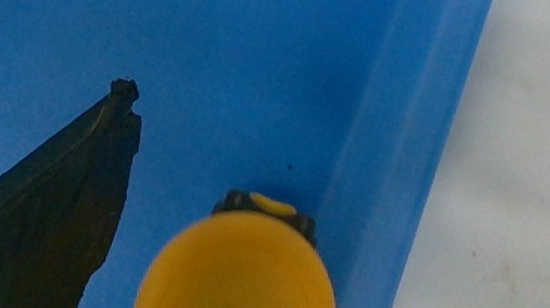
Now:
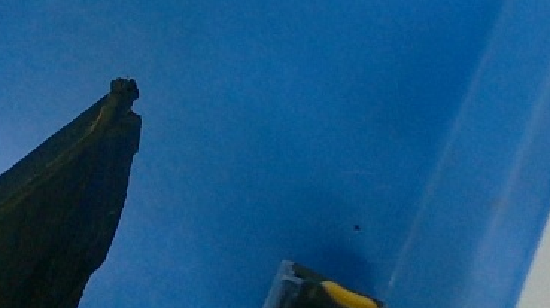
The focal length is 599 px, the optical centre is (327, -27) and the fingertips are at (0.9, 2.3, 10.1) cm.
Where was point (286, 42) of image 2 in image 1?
[223, 15]
